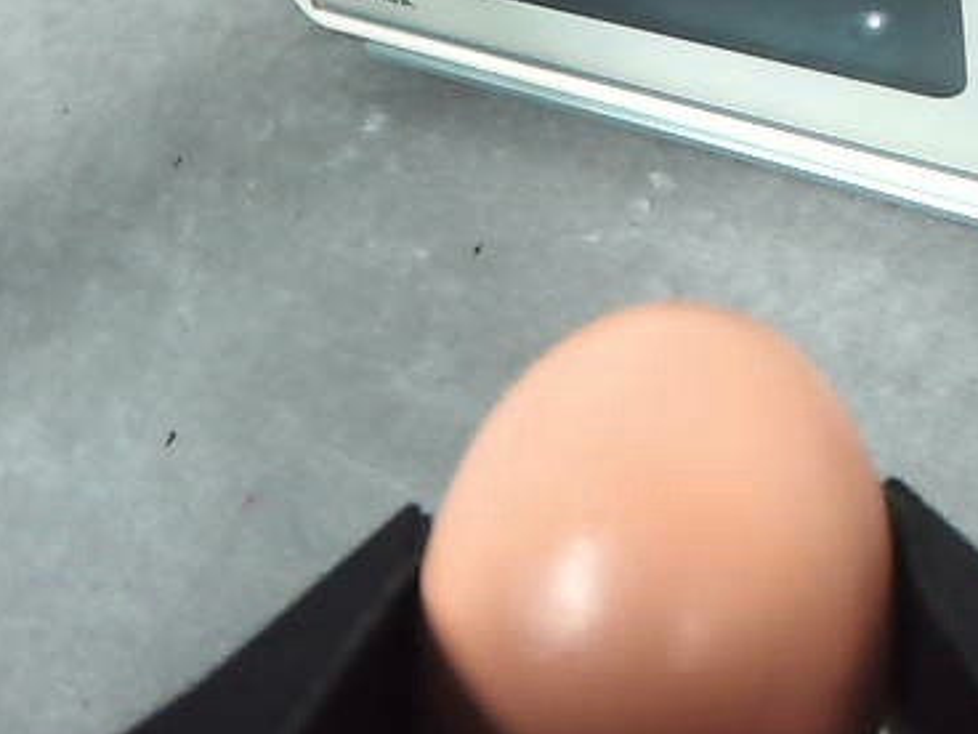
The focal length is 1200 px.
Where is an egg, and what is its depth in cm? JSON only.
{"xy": [657, 578], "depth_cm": 9.0}
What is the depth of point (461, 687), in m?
0.09
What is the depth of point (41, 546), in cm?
40.0
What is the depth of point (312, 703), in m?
0.08
